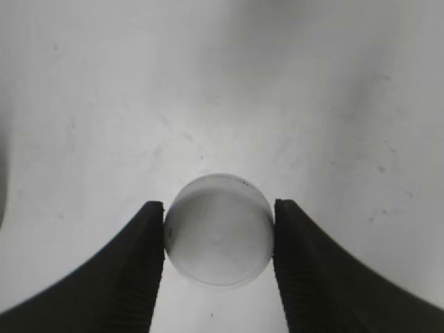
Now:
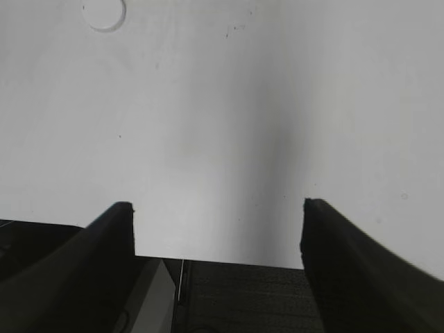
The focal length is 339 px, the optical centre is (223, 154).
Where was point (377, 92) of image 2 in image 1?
out of view
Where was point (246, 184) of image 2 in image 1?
out of view
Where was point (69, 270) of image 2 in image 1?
on the gripper
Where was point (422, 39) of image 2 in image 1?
out of view
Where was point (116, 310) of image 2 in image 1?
on the gripper
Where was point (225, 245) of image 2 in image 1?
out of view
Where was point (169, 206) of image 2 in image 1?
out of view
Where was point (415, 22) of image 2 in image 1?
out of view
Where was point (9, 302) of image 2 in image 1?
on the gripper
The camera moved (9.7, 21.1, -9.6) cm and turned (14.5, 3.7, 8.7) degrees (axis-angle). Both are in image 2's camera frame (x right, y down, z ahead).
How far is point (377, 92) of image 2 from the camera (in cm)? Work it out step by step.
Match in image 1: out of view, so can't triangulate
Estimated depth ≈ 33.7 cm
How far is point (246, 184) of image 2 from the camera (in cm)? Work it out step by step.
Match in image 1: out of view, so can't triangulate
Estimated depth ≈ 33.5 cm
